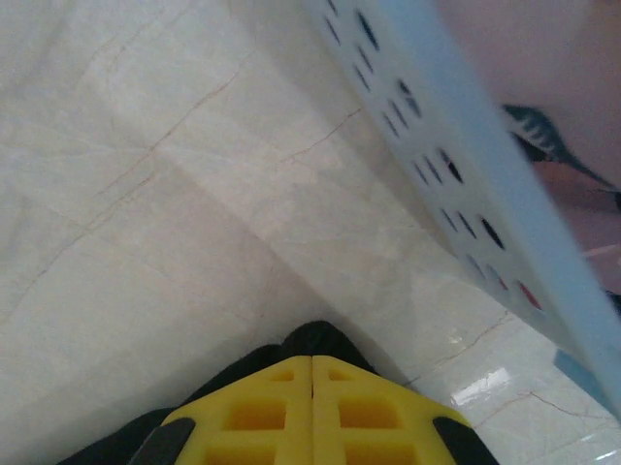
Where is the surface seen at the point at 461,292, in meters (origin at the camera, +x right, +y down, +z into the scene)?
(0.052, 0.019, 0.126)

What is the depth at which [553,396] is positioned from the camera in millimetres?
127

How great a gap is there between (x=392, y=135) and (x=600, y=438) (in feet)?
0.405

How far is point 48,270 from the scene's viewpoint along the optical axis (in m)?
0.136

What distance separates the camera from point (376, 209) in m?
0.126

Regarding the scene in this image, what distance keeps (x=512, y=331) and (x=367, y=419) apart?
0.261 feet

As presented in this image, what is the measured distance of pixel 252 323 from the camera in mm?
132

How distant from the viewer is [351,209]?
4.98 inches

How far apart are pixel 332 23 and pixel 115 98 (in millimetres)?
79

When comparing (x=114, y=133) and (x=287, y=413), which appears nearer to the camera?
(x=287, y=413)

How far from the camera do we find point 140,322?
0.135 m

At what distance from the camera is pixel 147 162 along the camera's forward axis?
0.427ft

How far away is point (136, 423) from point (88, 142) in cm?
9.7

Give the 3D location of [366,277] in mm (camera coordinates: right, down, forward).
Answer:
(20, 15, 128)

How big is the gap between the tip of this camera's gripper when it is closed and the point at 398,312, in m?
0.047

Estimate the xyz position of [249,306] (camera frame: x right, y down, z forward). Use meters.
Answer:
(-0.019, 0.025, 0.132)

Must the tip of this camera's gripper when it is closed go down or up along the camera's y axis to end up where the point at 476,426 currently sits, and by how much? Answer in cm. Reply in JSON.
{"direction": "down", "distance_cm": 3.1}

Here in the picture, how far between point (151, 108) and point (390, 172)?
8.3cm

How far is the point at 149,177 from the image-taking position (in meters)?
0.131

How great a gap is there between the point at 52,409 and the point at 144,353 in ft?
0.141

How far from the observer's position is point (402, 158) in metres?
0.114

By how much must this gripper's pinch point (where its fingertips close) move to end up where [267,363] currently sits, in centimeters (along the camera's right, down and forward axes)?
(-1.4, 0.6, 2.8)

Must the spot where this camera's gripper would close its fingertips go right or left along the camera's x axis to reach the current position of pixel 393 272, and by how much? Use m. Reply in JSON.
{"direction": "right", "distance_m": 0.028}

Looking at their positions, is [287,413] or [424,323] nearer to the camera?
[287,413]

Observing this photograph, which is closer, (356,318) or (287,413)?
(287,413)
